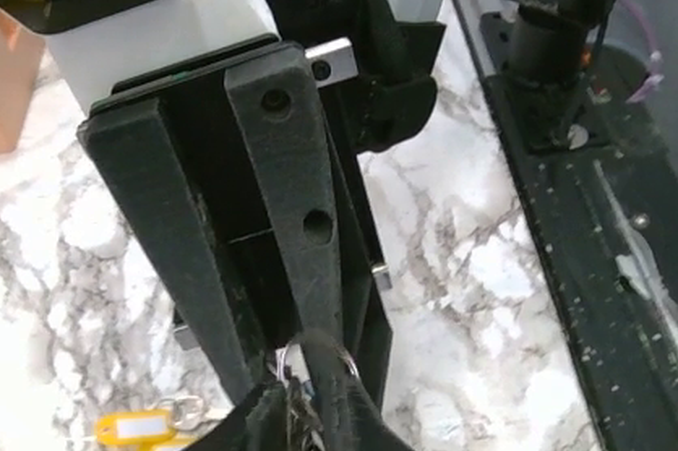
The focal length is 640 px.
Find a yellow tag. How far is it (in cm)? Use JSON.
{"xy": [120, 430], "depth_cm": 38.1}
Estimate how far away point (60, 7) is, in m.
0.154
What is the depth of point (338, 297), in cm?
16.8
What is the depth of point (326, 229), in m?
0.168
